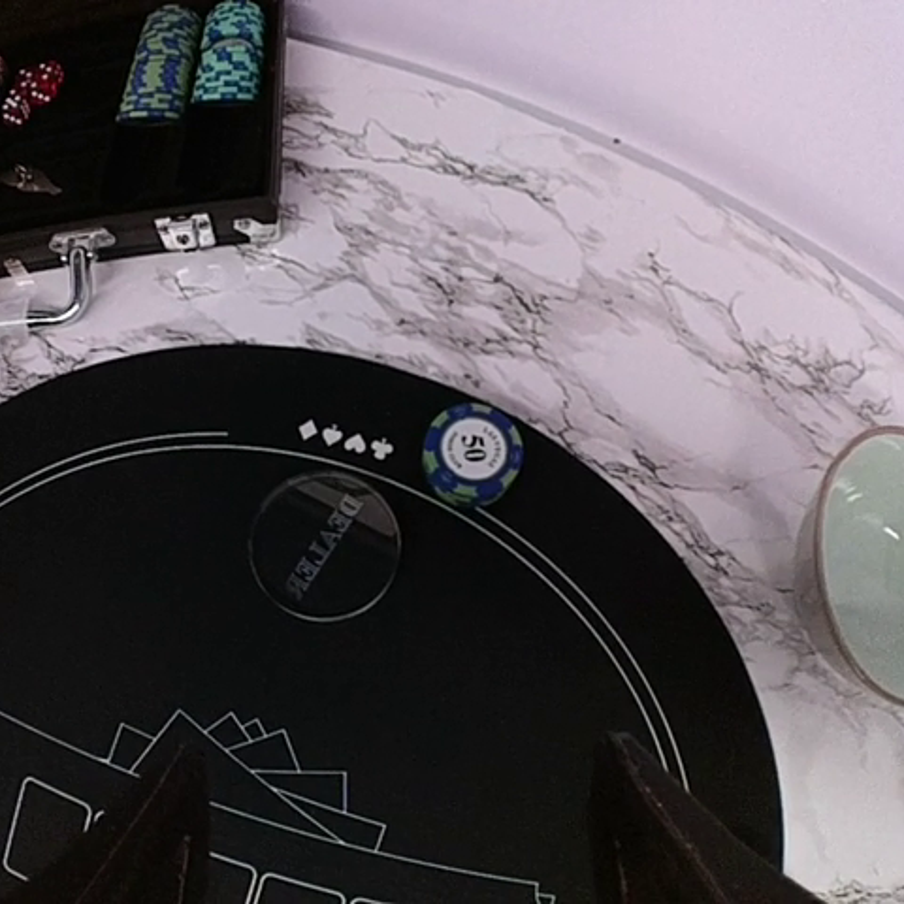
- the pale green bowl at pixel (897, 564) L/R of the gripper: right
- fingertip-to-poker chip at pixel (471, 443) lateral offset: 3.1cm right
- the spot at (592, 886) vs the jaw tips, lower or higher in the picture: lower
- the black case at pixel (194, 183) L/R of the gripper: left
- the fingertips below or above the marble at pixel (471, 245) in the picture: below
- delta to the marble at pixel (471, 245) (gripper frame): 4.0cm right, 3.9cm up, 27.6cm forward
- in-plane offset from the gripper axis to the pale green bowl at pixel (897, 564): 23.5cm right, 6.6cm down
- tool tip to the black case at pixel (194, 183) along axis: 27.7cm
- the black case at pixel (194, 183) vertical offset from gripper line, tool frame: 7.6cm up
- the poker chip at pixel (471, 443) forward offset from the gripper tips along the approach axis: 17.4cm
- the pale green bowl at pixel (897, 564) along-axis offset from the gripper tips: 12.8cm
